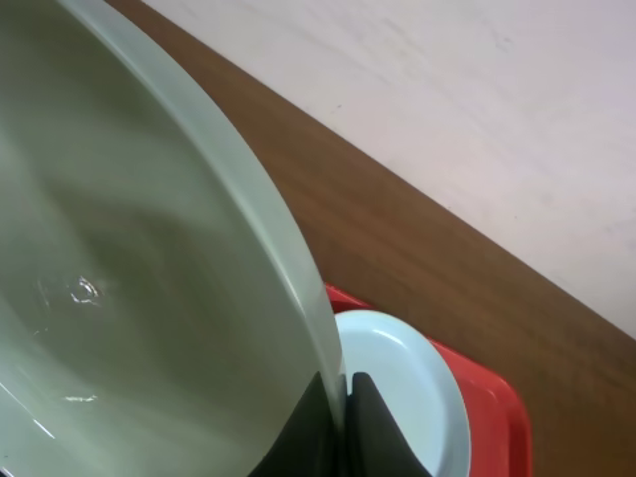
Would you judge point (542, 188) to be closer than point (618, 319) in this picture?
Yes

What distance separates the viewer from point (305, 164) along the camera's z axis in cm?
48.5

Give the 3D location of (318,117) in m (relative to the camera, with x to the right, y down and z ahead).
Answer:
(0.001, -0.149, 0.530)

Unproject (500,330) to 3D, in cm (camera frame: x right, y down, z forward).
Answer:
(21.8, 11.0, 50.2)

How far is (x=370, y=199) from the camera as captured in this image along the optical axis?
1.667 feet

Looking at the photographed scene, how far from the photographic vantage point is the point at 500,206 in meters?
0.537

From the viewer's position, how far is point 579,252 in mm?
550

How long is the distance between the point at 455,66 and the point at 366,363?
12.19 inches

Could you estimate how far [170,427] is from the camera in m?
0.135

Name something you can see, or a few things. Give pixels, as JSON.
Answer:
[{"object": "mint green plate", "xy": [84, 265]}]

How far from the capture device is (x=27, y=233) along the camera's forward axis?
126 millimetres

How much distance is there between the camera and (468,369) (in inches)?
17.07

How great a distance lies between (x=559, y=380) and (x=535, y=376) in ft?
0.143

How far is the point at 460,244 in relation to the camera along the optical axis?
548mm

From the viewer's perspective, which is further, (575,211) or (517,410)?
(575,211)

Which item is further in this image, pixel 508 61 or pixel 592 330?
pixel 592 330

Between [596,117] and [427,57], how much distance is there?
0.184 metres

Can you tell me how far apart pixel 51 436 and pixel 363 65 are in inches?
16.82
